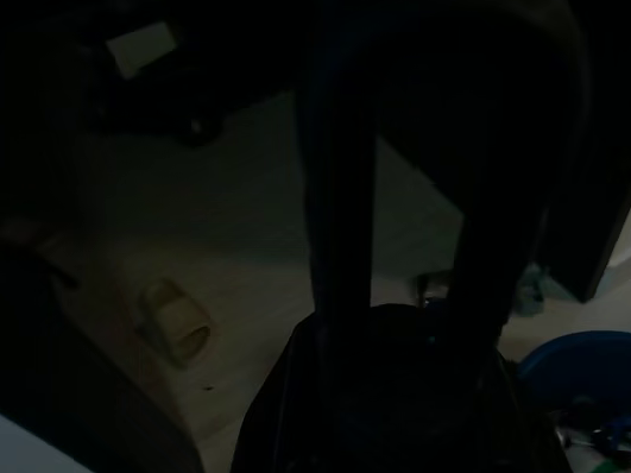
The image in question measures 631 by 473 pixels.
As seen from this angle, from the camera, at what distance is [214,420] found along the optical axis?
0.83m

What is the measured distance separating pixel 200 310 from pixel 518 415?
944 mm

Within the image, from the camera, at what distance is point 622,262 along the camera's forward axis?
0.85 meters

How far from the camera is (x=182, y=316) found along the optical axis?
944 mm

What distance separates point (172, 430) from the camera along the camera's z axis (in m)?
0.76

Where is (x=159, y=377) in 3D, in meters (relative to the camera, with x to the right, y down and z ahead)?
(-0.288, 0.260, 0.897)

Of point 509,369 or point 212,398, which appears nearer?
point 509,369

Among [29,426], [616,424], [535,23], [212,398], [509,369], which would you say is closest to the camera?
[535,23]

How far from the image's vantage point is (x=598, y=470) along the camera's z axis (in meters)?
0.51

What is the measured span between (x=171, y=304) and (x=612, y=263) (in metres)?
0.84

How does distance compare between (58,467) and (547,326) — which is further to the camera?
(547,326)

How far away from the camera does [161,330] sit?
93.2cm

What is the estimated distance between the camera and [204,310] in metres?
0.99

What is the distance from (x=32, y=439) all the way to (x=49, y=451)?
2.7 centimetres

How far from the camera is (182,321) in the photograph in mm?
937

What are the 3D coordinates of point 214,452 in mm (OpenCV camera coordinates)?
(-166, 353, 792)

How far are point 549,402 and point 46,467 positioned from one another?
22.76 inches

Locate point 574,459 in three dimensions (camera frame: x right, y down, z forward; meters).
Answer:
(0.294, 0.254, 0.530)

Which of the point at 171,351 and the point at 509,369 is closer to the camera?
the point at 509,369

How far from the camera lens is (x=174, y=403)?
2.807ft

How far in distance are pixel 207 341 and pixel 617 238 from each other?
761mm

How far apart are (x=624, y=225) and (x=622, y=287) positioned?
0.601 feet

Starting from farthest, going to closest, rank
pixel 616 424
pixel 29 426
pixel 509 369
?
pixel 616 424 → pixel 29 426 → pixel 509 369
